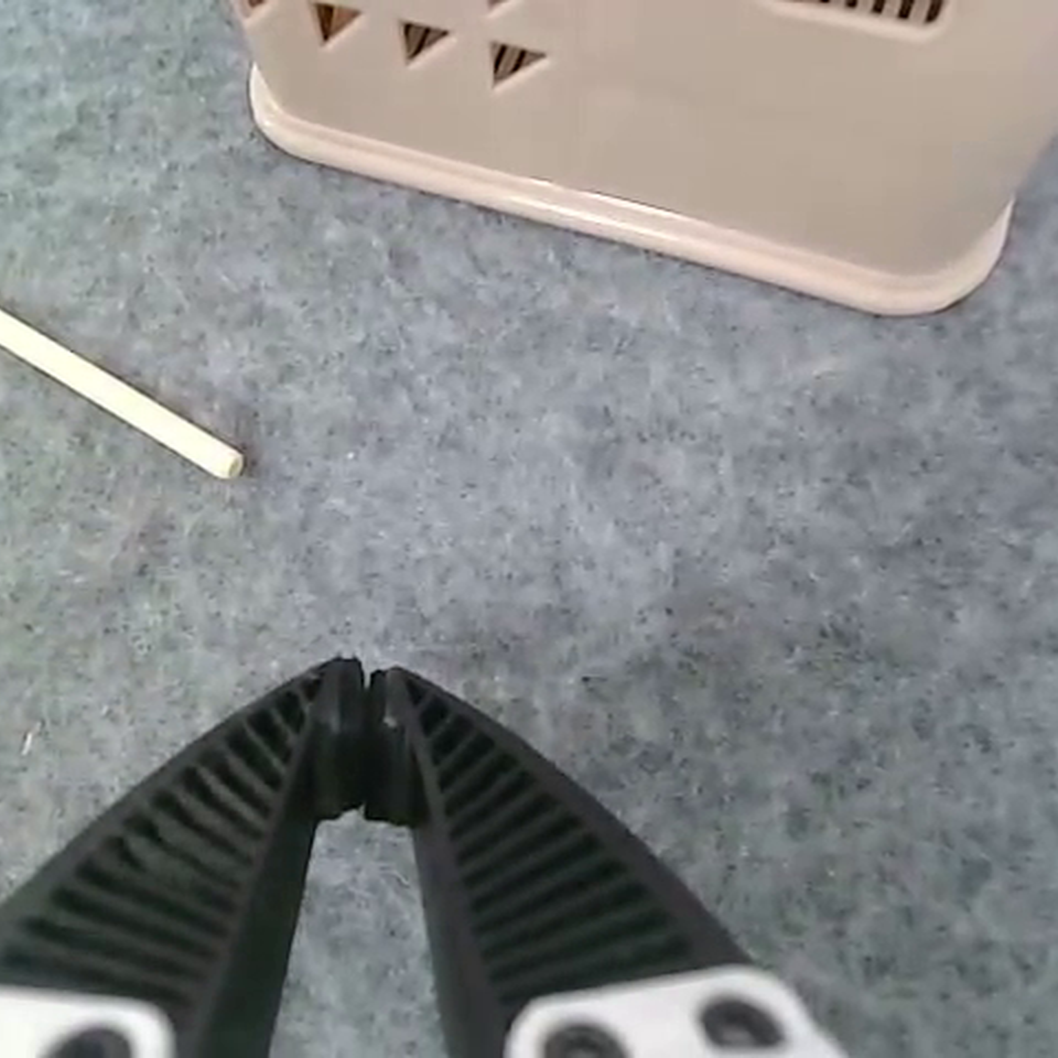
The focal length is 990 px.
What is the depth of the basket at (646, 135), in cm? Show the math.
Actual size ≈ 12.8 cm
Edge pixels: (298, 157), (1039, 157)
Apparent size = 1039 - 298 = 741 px
Distance = focal length · actual size / apparent size = 990 · 12.8 / 741 = 17.1 cm
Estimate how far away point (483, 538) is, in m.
0.169
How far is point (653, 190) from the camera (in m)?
0.174
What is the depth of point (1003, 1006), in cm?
13.9
